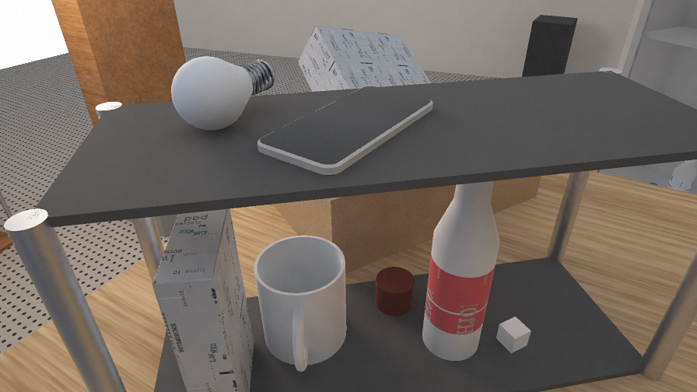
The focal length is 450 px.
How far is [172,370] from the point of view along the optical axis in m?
0.464

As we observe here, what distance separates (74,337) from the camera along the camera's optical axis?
0.961ft

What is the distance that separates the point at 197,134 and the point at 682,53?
1884 millimetres

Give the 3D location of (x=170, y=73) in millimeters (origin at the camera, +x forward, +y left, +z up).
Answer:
(1951, 763, 526)

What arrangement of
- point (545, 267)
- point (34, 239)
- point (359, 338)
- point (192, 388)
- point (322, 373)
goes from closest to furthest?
point (34, 239)
point (192, 388)
point (322, 373)
point (359, 338)
point (545, 267)

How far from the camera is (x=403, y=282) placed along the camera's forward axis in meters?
0.518

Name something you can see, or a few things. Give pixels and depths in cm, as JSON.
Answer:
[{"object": "block", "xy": [513, 334], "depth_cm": 47.0}, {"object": "phone", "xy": [344, 130], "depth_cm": 33.4}, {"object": "cylinder", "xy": [394, 291], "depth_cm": 50.6}, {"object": "bottle", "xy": [460, 273], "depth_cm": 40.8}]

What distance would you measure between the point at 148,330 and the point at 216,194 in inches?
12.67

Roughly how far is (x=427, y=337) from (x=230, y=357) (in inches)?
8.40

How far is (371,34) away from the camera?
65.8 cm

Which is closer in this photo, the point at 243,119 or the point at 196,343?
the point at 196,343

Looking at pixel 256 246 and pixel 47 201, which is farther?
pixel 256 246

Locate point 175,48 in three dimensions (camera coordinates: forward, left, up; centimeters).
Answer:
(193.7, 73.8, 62.8)

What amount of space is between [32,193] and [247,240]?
2.172 m

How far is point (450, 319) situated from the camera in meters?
0.440

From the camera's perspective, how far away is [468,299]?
1.387 feet

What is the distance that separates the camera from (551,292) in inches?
21.76

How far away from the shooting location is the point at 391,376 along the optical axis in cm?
45.6
